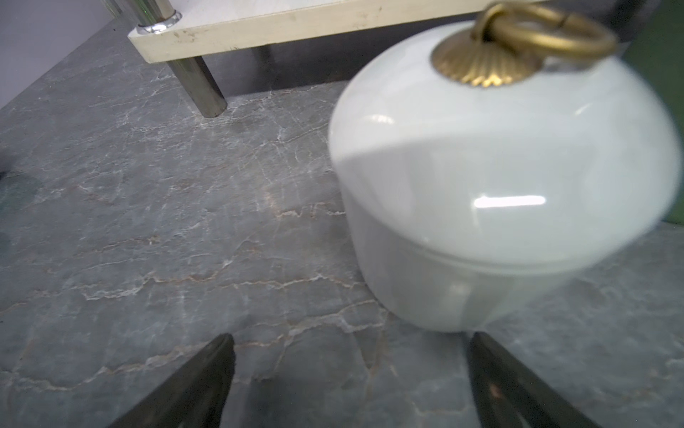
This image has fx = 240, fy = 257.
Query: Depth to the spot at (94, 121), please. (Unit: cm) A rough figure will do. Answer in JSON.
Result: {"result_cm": 24}
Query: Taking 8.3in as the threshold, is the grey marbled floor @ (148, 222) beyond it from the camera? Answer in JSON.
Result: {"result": false}
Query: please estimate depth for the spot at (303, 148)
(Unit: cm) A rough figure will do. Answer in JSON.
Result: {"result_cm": 18}
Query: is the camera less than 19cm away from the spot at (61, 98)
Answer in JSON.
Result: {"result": false}
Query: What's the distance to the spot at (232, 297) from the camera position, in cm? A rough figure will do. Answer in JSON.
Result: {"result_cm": 12}
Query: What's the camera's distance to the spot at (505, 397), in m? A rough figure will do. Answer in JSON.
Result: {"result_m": 0.07}
